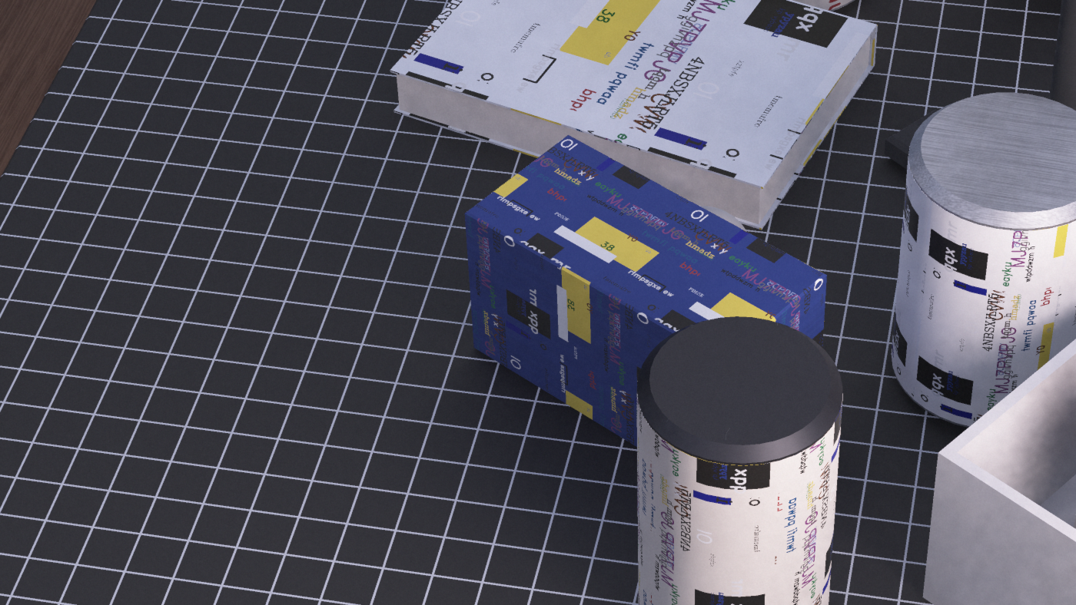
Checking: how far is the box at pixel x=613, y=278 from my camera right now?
Around 95.1 cm.
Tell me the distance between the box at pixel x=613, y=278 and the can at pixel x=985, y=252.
approx 13.3 cm
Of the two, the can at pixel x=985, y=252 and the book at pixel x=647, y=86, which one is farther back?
That's the book.
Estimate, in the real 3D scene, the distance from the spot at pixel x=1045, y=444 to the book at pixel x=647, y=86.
I get 26.2 cm.
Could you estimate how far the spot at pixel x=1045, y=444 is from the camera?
93.3 cm or so.
